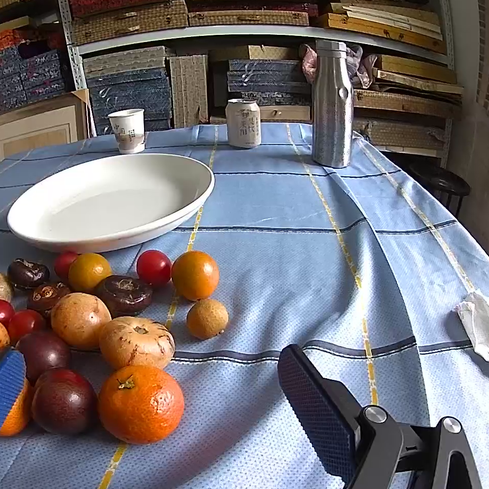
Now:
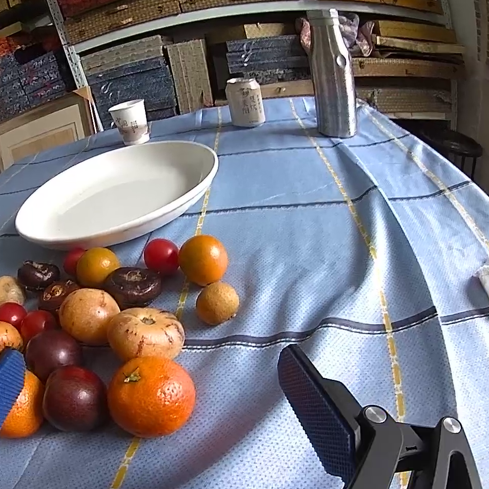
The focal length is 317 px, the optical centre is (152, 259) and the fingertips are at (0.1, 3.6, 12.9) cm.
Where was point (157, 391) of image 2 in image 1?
[151, 399]
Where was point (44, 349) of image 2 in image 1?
[34, 350]
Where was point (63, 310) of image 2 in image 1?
[56, 313]
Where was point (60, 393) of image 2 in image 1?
[52, 396]
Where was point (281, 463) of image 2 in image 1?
[265, 474]
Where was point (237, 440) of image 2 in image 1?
[224, 450]
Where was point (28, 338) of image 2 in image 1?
[17, 337]
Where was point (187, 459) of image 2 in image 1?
[173, 467]
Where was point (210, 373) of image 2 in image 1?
[197, 386]
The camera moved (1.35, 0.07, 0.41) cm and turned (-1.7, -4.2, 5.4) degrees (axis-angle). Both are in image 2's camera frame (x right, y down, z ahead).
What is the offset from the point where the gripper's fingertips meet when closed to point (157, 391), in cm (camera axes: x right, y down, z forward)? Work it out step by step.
Same point in image 1: (151, 399)
Lens distortion: noticeable, but triangulation still works here
Without the rotation = (151, 399) rotated by (1.7, 4.2, -5.4) degrees = (187, 387)
Disparity in x = 187 - 157 = 30 px
Pixels from centre = 187 - 152 = 35 px
Depth = (focal length * move right - pixels from centre * move ahead) / disparity = (317 * 1.35 - 35 * 0.41) / 30 = (427.95 - 14.35) / 30 = 413.6 / 30 = 13.8 cm
Right of the camera: about 0.2 cm
Down from the camera: about 6.1 cm
From the fingertips = (right, down, depth) - fingertips = (0.2, 6.1, 13.8) - (0.1, 3.6, 12.9) = (0.1, 2.5, 0.9) cm
Between the fingers? no
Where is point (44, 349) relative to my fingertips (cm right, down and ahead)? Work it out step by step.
Same point in image 1: (34, 350)
Lens distortion: noticeable, but triangulation still works here
Without the rotation = (34, 350) rotated by (1.7, 4.2, -5.4) degrees = (69, 347)
Disparity in x = 69 - 44 = 25 px
Pixels from centre = 69 - 152 = -83 px
Depth = (focal length * move right - pixels from centre * move ahead) / disparity = (317 * 1.35 - (-83) * 0.41) / 25 = (427.95 - (-34.03)) / 25 = 461.98 / 25 = 18.5 cm
Right of the camera: about -6.8 cm
Down from the camera: about 5.6 cm
From the fingertips = (right, down, depth) - fingertips = (-6.8, 5.6, 18.5) - (0.1, 3.6, 12.9) = (-6.9, 2.0, 5.6) cm
Between the fingers? no
